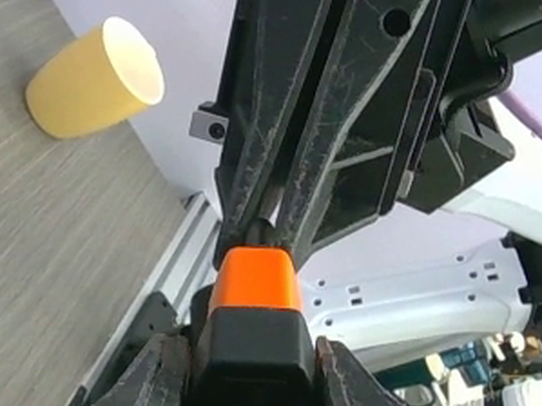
From the viewpoint of this photo, pixel (x=327, y=26) is 20 centimeters away.
By my estimate, pixel (x=437, y=174) is 35 centimeters from the camera.
Along the optical axis, pixel (x=419, y=145) lies beyond pixel (x=129, y=376) by 13 centimeters.
In the depth comparison of pixel (x=13, y=309) and pixel (x=241, y=361), the closer one is pixel (x=241, y=361).
The distance between the lens and pixel (x=356, y=385) is 11 centimeters.
